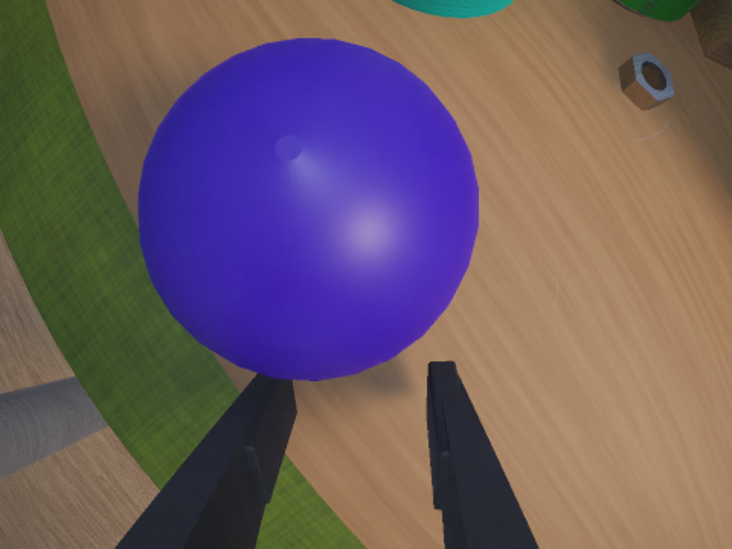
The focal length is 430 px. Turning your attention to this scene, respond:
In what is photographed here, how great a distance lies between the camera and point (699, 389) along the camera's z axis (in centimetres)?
12.1

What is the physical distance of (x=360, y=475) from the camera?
0.369 feet

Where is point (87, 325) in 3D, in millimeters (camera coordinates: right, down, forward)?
(-86, 16, 112)

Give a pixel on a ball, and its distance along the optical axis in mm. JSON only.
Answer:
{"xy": [307, 209], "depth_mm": 51}

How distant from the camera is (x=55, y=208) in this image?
114mm

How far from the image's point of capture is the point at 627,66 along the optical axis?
12.3 cm

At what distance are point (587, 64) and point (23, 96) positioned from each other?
0.213m

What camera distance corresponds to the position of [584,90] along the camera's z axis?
127 mm

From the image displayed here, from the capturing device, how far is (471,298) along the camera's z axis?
0.389ft

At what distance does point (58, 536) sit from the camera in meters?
0.882

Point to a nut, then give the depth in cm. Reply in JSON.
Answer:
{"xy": [639, 87], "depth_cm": 11.9}

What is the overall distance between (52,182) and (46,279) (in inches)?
1.28

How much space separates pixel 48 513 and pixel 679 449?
1472 millimetres

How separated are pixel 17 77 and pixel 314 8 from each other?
0.122 m

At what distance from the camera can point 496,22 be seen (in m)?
0.127

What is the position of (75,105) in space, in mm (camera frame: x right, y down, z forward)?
(-102, -58, 117)
